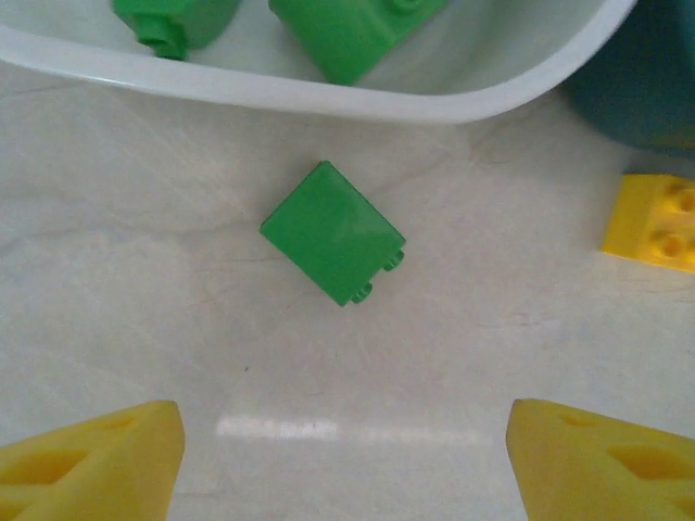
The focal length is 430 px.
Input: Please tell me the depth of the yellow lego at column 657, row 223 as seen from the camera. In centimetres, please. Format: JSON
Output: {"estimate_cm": 15.0}
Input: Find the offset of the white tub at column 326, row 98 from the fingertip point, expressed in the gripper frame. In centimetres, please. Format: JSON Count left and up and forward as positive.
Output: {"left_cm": 0.4, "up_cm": 6.5, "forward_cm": 2.0}
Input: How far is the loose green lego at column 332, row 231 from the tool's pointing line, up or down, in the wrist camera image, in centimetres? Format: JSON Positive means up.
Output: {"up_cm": 2.0}
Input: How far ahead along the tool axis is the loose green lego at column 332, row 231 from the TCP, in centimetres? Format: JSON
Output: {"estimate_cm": 6.1}
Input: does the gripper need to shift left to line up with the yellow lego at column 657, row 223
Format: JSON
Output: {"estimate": false}
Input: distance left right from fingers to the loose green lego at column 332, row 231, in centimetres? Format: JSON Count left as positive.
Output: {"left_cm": 0.3}
